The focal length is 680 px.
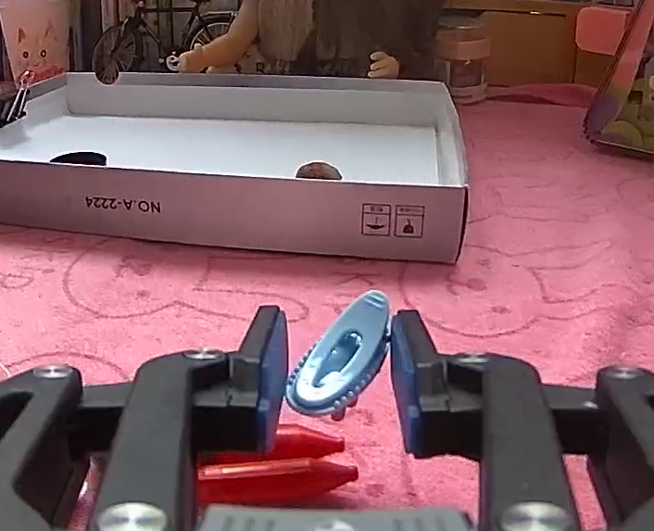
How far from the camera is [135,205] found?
0.303m

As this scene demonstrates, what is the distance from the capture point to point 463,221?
0.953ft

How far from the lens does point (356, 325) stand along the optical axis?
5.62 inches

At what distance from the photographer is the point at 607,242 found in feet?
1.047

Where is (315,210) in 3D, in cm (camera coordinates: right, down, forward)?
(-0.5, -2.3, 29.4)

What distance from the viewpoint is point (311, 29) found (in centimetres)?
53.4

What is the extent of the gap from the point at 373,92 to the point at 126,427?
0.440 meters

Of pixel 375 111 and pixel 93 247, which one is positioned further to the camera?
pixel 375 111

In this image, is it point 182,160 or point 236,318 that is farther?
point 182,160

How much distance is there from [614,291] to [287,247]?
142mm

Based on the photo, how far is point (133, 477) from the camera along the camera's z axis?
6.8cm

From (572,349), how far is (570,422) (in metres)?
0.155

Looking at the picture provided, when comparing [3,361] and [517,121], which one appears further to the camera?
[517,121]

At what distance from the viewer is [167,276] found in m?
0.285

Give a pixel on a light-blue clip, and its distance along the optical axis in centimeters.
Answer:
(336, 356), 13.9 centimeters

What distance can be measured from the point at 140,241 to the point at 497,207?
7.28 inches

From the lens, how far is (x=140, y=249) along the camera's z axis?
0.304 metres

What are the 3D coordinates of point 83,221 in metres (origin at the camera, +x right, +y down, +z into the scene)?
(-0.114, -0.018, 0.311)
